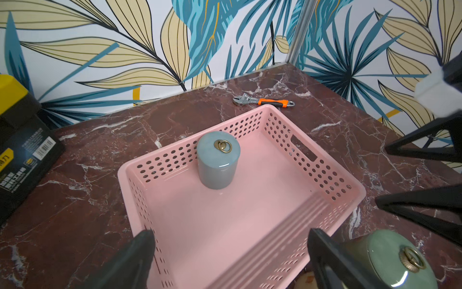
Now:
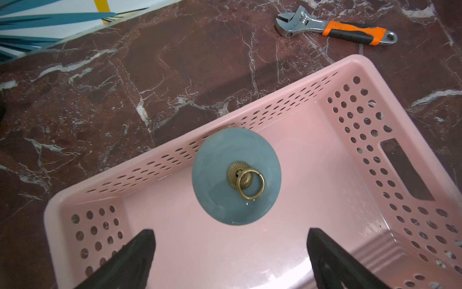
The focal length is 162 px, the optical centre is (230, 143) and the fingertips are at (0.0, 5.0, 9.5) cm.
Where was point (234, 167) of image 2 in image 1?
[217, 140]
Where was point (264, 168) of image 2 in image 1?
[231, 141]
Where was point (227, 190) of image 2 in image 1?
[214, 149]
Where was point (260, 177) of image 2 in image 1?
[229, 144]
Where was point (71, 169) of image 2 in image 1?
[108, 179]
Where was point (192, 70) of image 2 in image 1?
[189, 122]
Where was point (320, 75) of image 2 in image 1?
[252, 111]
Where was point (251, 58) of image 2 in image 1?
[221, 116]
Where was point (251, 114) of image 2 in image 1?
[223, 129]
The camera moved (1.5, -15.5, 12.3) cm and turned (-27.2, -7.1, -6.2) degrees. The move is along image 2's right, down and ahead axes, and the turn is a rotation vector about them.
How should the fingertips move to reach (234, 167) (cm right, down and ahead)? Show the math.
In image 1: (217, 140)
Lens distortion: small
Without the rotation = (217, 140) rotated by (27.2, 7.1, 6.2) degrees = (242, 56)
Parallax in y = 56 - 167 = -111 px
Pixels from centre = 56 - 143 = -87 px
Depth = (focal length * move down - pixels from centre * move ahead) / parallax = (162 * (-15.5) - (-87) * 12.3) / (-111) = (-2511 - (-1070.1)) / (-111) = -1440.9 / (-111) = 13.0 cm
Right of the camera = (x - centre x) * depth / focal length = (234 - 230) * 13.0 / 162 = 0.3 cm
Down from the camera = (y - centre y) * depth / focal length = (167 - 143) * 13.0 / 162 = 1.9 cm
From the fingertips = (right, down, depth) - fingertips = (0.3, 1.9, 13.0) - (0.0, 5.0, 9.5) = (0.3, -3.1, 3.5) cm
Would closing now pinch that exact spot? no
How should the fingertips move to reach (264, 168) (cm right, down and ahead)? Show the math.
In image 1: (231, 141)
Lens distortion: small
Without the rotation = (231, 141) rotated by (27.2, 7.1, 6.2) degrees = (258, 58)
Parallax in y = 58 - 168 = -110 px
Pixels from centre = 58 - 143 = -85 px
Depth = (focal length * move down - pixels from centre * move ahead) / parallax = (162 * (-15.5) - (-85) * 12.3) / (-110) = (-2511 - (-1045.5)) / (-110) = -1465.5 / (-110) = 13.3 cm
Right of the camera ~ 2.8 cm
Down from the camera ~ 1.9 cm
From the fingertips = (right, down, depth) - fingertips = (2.8, 1.9, 13.3) - (0.0, 5.0, 9.5) = (2.8, -3.1, 3.8) cm
Would closing now pinch that exact spot? no
